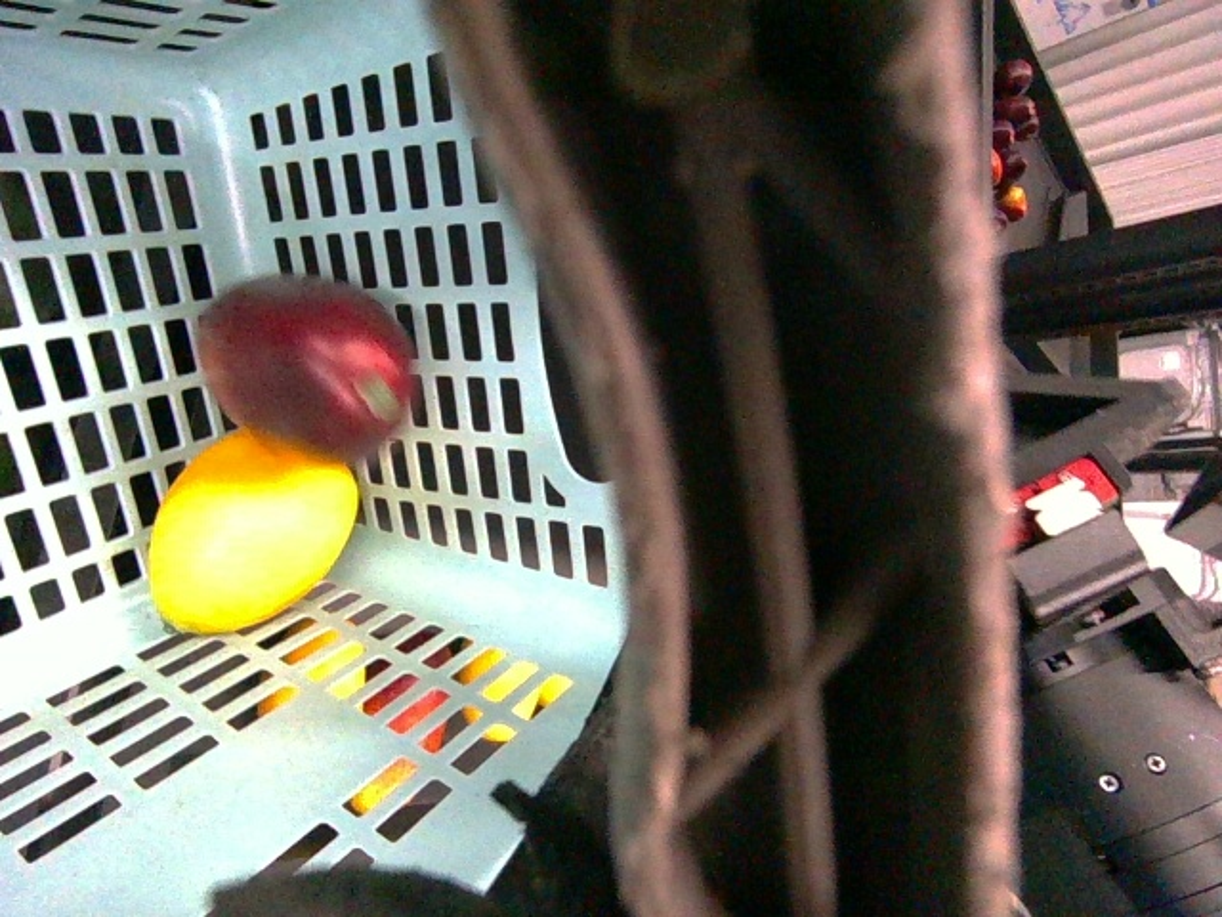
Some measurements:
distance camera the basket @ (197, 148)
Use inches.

The camera is 11.3 in from the basket @ (197, 148).

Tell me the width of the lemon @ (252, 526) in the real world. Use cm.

My estimate is 6.4 cm.

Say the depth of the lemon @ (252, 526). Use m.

Somewhere near 0.274 m.

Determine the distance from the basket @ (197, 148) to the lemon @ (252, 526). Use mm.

It's about 146 mm.

